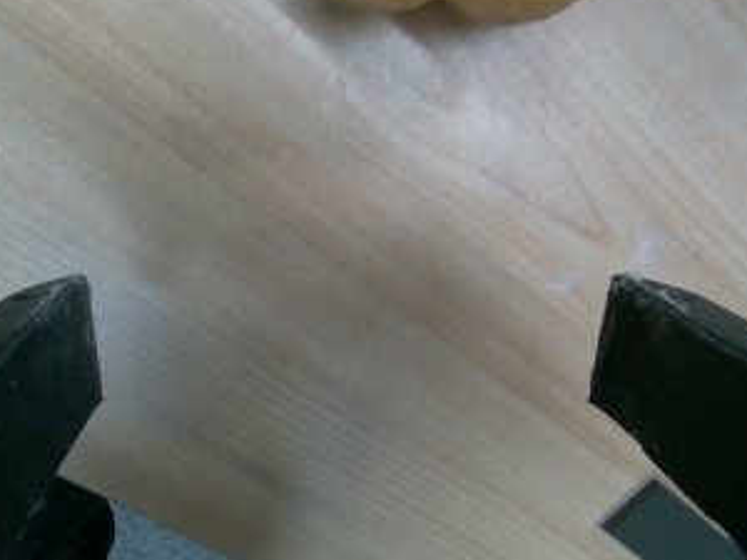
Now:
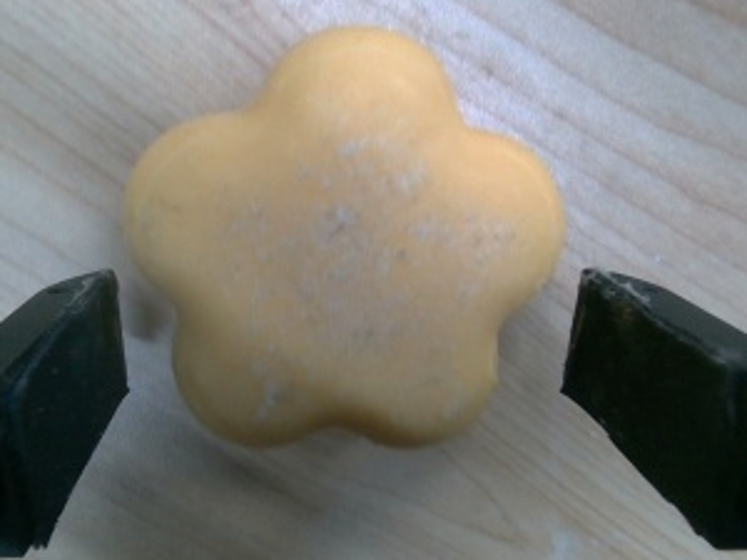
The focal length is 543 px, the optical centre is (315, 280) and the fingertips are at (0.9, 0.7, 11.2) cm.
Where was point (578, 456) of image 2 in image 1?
[669, 140]
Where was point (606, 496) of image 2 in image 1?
[692, 190]
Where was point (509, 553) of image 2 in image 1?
[594, 252]
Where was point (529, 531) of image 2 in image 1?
[615, 227]
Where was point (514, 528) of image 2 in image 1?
[601, 224]
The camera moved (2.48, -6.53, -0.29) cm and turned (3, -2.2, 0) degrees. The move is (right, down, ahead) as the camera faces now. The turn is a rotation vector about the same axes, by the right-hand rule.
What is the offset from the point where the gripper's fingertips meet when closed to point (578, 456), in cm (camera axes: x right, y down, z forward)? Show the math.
In image 1: (669, 140)
Lens distortion: small
Corrected for the turn = (669, 140) rotated by (-3, 2.2, 0) degrees = (695, 167)
Shift in y = 167 - 456 = -289 px
Pixels from centre = 167 - 280 = -113 px
Depth = (focal length × move down - pixels from centre × move ahead) / shift = (543 × (-6.53) - (-113) × (-0.29)) / (-289) = (-3545.79 - 32.77) / (-289) = -3578.56 / (-289) = 12.4 cm
Right of the camera = (x - centre x) × depth / focal length = (578 - 315) × 12.4 / 543 = 6.0 cm
Down from the camera = (y - centre y) × depth / focal length = (456 - 280) × 12.4 / 543 = 4.0 cm
From the fingertips = (right, down, depth) - fingertips = (6.0, 4.0, 12.4) - (0.9, 0.7, 11.2) = (5.1, 3.3, 1.2) cm
Between the fingers? no
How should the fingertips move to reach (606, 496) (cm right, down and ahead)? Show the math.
In image 1: (692, 190)
Lens distortion: small
Corrected for the turn = (692, 190) rotated by (-3, 2.2, 0) degrees = (721, 217)
Shift in y = 217 - 496 = -279 px
Pixels from centre = 217 - 280 = -63 px
Depth = (focal length × move down - pixels from centre × move ahead) / shift = (543 × (-6.53) - (-63) × (-0.29)) / (-279) = (-3545.79 - 18.27) / (-279) = -3564.06 / (-279) = 12.8 cm
Right of the camera = (x - centre x) × depth / focal length = (606 - 315) × 12.8 / 543 = 6.9 cm
Down from the camera = (y - centre y) × depth / focal length = (496 - 280) × 12.8 / 543 = 5.1 cm
From the fingertips = (right, down, depth) - fingertips = (6.9, 5.1, 12.8) - (0.9, 0.7, 11.2) = (6.0, 4.4, 1.6) cm
Between the fingers? no
